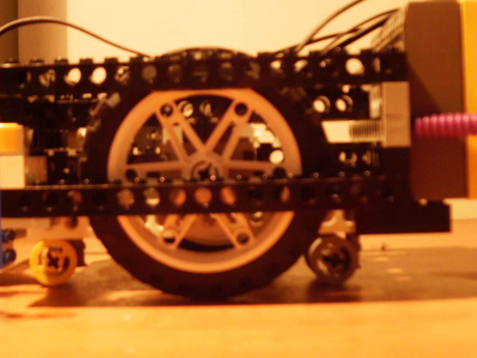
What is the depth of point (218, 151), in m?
0.258
